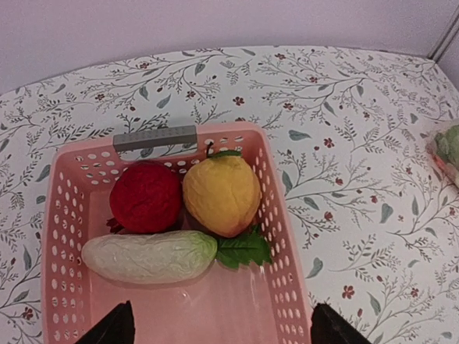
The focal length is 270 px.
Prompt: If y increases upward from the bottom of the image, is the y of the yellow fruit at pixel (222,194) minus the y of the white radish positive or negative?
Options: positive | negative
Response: positive

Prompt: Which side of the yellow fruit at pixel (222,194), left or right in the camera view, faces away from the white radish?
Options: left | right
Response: right

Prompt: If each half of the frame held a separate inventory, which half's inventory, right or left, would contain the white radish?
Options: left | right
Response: left

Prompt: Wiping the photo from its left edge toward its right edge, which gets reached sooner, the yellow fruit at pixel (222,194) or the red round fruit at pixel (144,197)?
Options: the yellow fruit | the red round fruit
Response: the red round fruit

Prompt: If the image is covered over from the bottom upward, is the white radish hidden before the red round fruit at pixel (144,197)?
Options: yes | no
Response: yes

